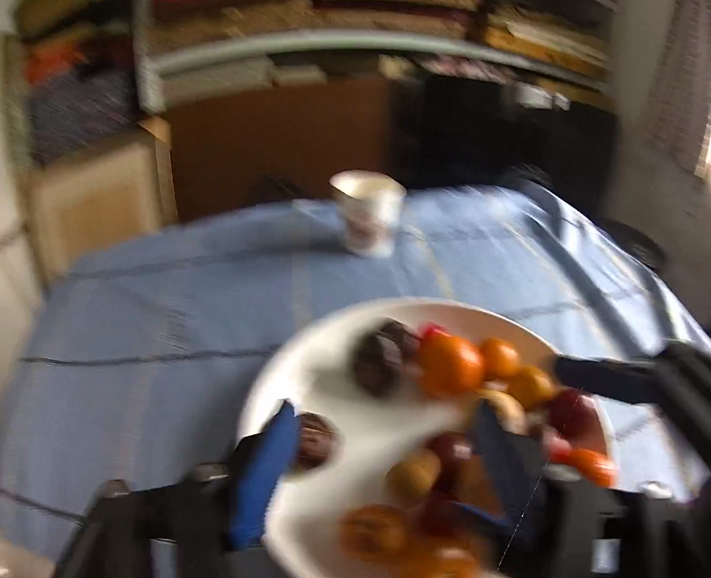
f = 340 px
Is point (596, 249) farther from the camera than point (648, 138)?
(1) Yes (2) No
2

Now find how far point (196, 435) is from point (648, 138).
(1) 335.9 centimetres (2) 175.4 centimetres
2

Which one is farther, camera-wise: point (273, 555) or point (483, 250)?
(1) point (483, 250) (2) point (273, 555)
1

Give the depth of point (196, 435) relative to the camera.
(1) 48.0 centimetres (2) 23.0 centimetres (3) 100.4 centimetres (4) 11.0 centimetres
2

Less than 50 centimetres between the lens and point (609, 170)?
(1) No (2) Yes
1

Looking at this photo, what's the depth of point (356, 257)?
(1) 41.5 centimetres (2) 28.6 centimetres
1

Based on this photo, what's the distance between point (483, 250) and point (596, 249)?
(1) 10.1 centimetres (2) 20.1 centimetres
2

